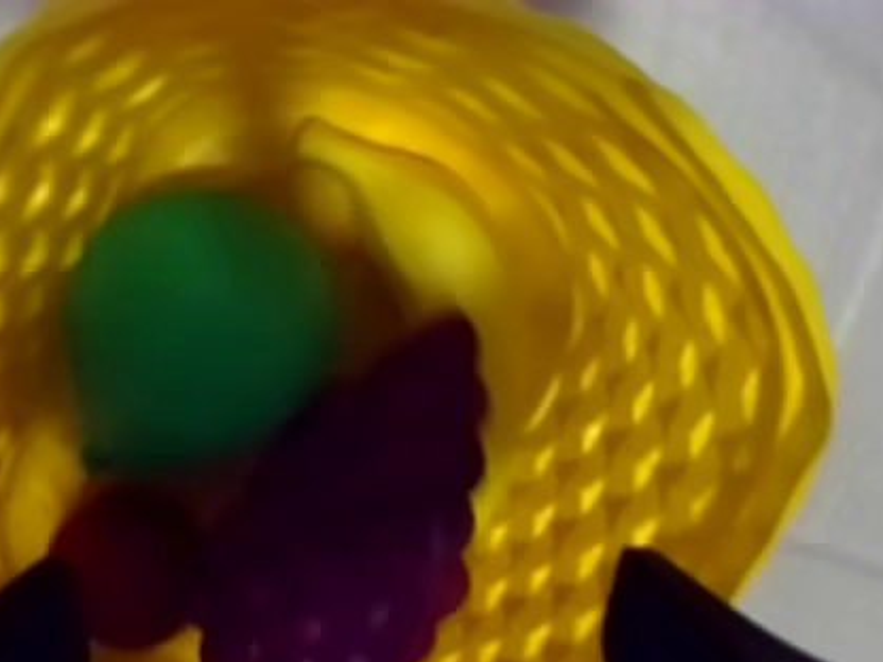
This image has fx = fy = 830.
1. Please check if the green pear seen at <198, 319>'s width goes beyond 5.1 inches. (Y/N)
N
2. Camera distance of the green pear seen at <198, 319>, in inches? Leave out the unit.
7
3. distance camera the yellow basket seen at <684, 300>
I need it in inches. Leave out the unit.
7
